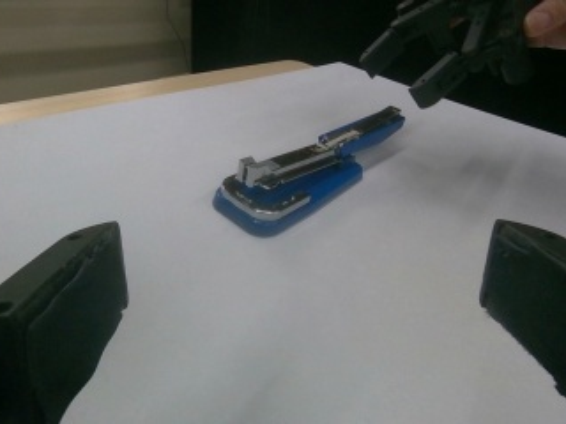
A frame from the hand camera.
The camera sees point 384,230 at a depth of 28.4 centimeters.
The camera sees point 172,200 at a depth of 27.1 centimeters.
The camera sees point 483,121 at a depth of 51.9 centimeters.
The camera sees point 161,113 at a depth of 38.0 centimeters.
The camera sees point 227,211 at a depth of 26.5 centimeters.
The camera sees point 381,174 at a depth of 35.4 centimeters.
The distance from the camera to point 280,401 is 16.8 centimeters.
The distance from point 227,211 to point 172,200 is 4.2 centimeters.
